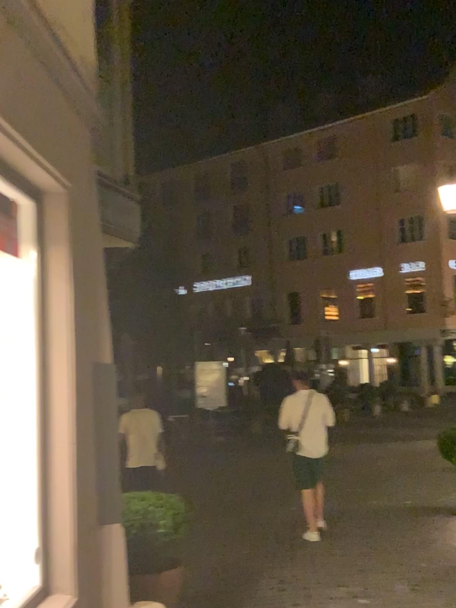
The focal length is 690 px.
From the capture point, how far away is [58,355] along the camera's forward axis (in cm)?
395

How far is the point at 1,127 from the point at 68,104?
34.3 inches

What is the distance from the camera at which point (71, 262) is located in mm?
4003

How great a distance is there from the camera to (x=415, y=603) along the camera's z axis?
4851mm

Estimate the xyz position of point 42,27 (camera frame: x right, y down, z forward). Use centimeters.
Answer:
(-89, -132, 335)

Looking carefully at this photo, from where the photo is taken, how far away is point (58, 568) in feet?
12.4

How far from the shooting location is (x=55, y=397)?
391cm

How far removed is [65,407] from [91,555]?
34.8 inches

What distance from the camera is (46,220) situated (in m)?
3.87

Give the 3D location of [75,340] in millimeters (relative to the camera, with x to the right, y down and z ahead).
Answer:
(-887, 209, 4021)

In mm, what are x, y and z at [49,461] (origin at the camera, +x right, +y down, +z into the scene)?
(-993, 880, 3844)

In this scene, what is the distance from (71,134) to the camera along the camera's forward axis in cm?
378

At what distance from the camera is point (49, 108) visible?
11.2 feet

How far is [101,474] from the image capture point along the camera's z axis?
4.17 metres
